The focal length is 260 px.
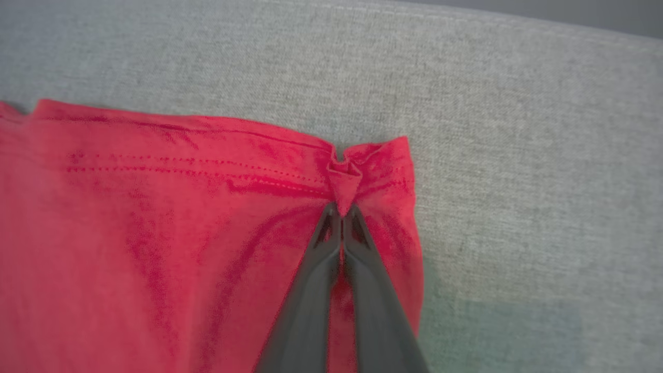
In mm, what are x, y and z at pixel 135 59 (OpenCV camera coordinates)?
(-112, -74, 143)

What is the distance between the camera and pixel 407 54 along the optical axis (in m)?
0.12

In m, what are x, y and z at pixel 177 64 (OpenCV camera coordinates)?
(-0.087, -0.069, 0.142)

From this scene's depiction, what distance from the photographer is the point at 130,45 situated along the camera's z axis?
143 millimetres

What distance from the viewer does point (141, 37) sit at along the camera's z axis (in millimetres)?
143

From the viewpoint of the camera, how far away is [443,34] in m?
0.12

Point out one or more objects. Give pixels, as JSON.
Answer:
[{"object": "hem", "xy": [384, 168]}]

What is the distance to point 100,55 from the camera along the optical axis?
14.3 cm

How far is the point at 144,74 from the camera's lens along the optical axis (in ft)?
0.46

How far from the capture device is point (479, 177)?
11.7 cm

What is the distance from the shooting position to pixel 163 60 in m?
0.14
